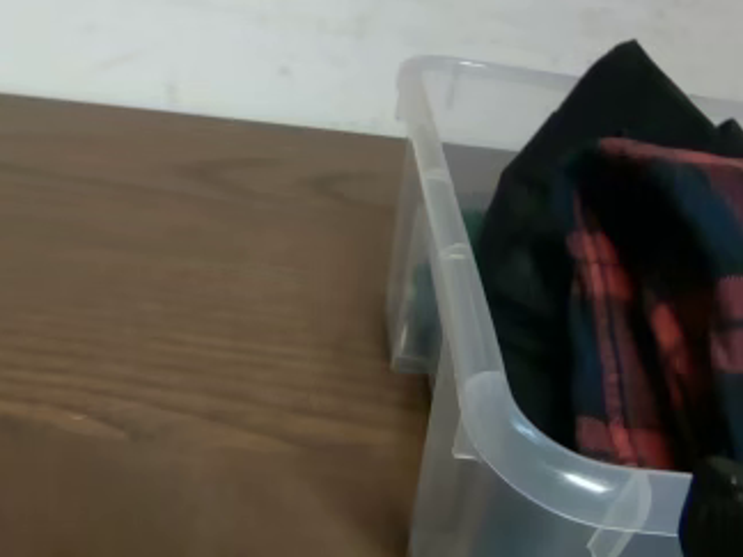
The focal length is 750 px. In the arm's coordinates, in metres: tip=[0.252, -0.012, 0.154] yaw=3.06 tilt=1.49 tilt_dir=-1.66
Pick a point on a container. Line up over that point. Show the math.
Container: at (544, 544)
Where the gripper would land: below the image
Gap right in the image ~ 0.066 m
Gap up in the image ~ 0.050 m
Image right, in the arm's axes = (cos(yaw), sin(yaw)) = (cos(3.06), sin(3.06)) = (-0.997, 0.082)
Image up, in the arm's axes = (-sin(yaw), cos(yaw)) = (-0.082, -0.997)
Move = gap right * image right + gap up * image up = 0.066 * (-0.997, 0.082) + 0.050 * (-0.082, -0.997) = (-0.070, -0.044) m
New position = tip + move = (0.252, -0.012) + (-0.070, -0.044) = (0.182, -0.056) m
Distance to move = sqrt((-0.070)**2 + (-0.044)**2) = 0.083 m
Lined up already (within 0.02 m)? 0.083 >= 0.02, so no
